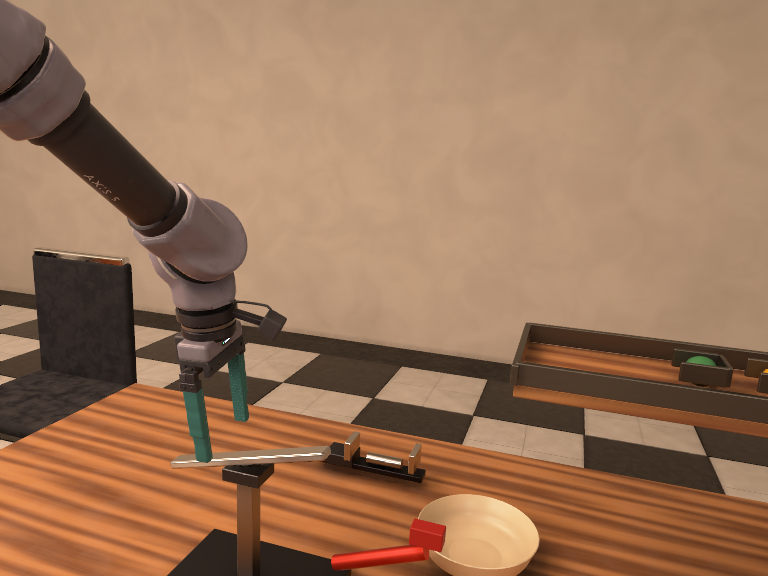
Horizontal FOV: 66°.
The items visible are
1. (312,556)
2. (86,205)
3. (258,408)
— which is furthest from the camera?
(86,205)

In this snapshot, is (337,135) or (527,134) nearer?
(527,134)

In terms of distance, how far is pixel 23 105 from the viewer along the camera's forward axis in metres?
0.435

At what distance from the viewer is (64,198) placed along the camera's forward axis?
204.78 inches

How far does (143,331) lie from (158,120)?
1698 millimetres

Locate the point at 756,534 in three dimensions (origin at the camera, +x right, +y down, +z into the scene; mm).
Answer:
(657, 435, 1041)

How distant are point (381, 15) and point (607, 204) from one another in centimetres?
199.6

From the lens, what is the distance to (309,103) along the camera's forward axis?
4339mm

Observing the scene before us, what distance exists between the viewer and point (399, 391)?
11.952 ft

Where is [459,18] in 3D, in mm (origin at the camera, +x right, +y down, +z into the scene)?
(500, -1784, 3906)

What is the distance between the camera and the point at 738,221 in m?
3.638

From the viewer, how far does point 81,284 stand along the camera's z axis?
7.540ft

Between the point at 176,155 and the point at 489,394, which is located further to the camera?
the point at 176,155

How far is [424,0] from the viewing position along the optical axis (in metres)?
3.952

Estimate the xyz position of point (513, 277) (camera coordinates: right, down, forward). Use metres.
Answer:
(0.906, -0.073, 4.128)

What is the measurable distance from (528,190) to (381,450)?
10.017 ft

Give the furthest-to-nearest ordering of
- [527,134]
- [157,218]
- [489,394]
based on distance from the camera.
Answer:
[527,134] > [489,394] > [157,218]

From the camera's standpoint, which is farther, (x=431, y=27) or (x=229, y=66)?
(x=229, y=66)

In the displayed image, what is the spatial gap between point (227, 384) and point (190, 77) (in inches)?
98.20

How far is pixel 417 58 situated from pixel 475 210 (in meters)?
1.111

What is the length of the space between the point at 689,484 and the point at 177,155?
418.9cm

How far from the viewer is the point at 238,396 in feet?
2.542

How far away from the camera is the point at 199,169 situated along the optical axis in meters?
4.729
